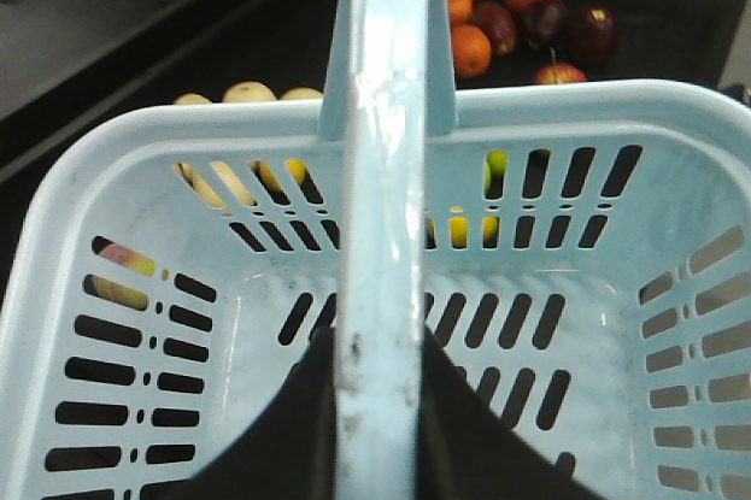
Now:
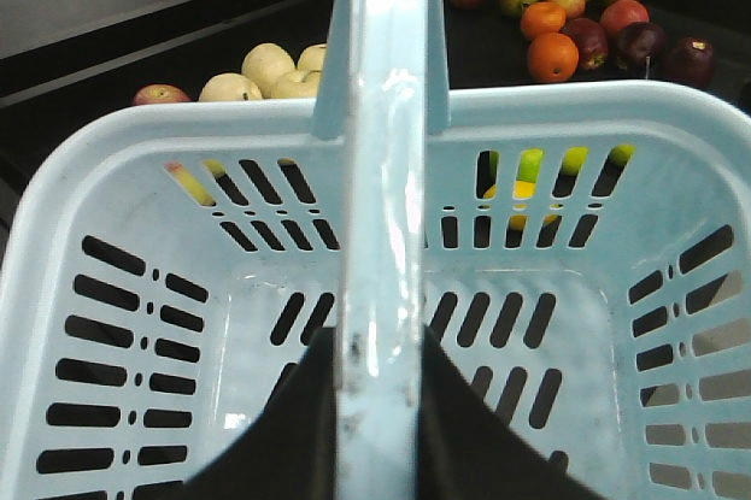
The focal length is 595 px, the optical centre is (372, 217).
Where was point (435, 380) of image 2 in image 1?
on the gripper
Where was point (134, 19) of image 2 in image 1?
[44, 94]
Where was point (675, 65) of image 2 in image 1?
[580, 39]
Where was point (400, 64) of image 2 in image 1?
moved
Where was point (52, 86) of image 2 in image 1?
out of view
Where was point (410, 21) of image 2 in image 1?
moved
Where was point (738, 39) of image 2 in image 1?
out of view
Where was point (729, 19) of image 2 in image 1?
out of view
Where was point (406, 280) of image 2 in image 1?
moved
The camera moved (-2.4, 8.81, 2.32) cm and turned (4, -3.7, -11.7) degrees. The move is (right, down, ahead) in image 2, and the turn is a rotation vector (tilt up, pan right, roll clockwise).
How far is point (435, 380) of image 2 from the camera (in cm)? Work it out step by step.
In image 1: it moves with the camera, so can't triangulate
Estimated depth ≈ 9.0 cm
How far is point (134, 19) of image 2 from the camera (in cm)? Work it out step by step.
In image 1: (44, 94)
Lens distortion: small
Without the rotation = (44, 94) rotated by (-4, 3.7, 11.7) degrees = (122, 83)
Shift in y = 83 − 19 = 64 px
Pixels from centre = 83 − 217 = -134 px
Depth = (focal length × move down − pixels from centre × move ahead) / shift = (595 × 8.81 − (-134) × 2.32) / 64 = (5241.95 − (-310.88)) / 64 = 5552.83 / 64 = 86.8 cm
